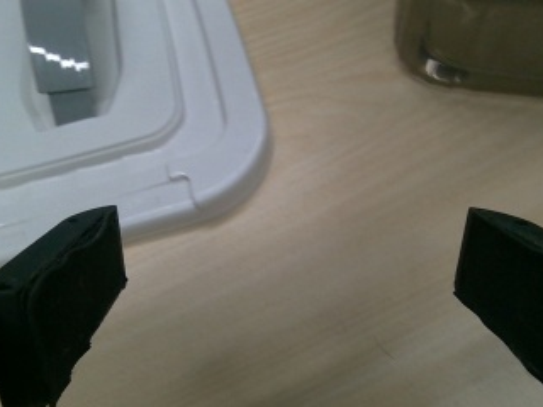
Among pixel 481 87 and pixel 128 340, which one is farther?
pixel 481 87

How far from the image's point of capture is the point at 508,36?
0.184 m

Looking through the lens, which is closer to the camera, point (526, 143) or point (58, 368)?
point (58, 368)

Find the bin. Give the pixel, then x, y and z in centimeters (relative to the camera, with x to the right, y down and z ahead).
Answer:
(509, 51), at (11.6, -7.4, 18.3)

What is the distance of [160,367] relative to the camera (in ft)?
0.416

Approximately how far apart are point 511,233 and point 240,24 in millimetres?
180

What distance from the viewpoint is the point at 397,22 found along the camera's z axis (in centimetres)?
19.9

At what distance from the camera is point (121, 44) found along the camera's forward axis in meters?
0.187

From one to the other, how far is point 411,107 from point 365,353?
0.112m

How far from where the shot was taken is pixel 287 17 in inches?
8.11

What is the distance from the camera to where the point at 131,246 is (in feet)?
0.487

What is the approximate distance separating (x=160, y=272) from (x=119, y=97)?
0.278ft

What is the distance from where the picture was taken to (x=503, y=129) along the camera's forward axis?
6.55 inches

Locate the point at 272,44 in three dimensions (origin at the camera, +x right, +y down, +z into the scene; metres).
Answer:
(0.000, -0.085, 0.196)

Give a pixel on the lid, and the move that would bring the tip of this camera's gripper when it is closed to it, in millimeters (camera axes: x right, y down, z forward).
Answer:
(68, 128), offset (-96, -41, 47)

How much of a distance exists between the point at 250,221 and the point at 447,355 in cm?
8.5

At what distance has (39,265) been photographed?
0.063 metres

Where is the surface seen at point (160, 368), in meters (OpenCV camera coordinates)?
(-0.039, 0.058, 0.127)

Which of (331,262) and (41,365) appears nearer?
(41,365)
